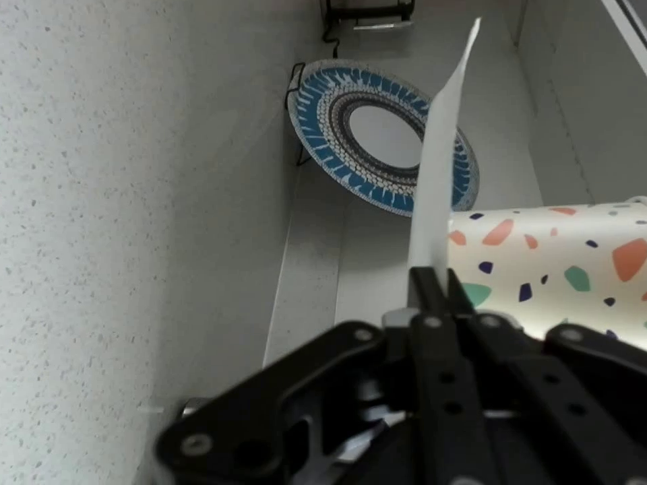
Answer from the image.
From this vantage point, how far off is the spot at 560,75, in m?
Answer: 0.903 m.
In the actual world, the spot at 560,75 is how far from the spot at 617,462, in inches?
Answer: 38.7 in.
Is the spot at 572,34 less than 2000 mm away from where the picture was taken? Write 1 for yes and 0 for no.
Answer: 1
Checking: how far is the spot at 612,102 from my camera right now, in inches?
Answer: 26.6 in.
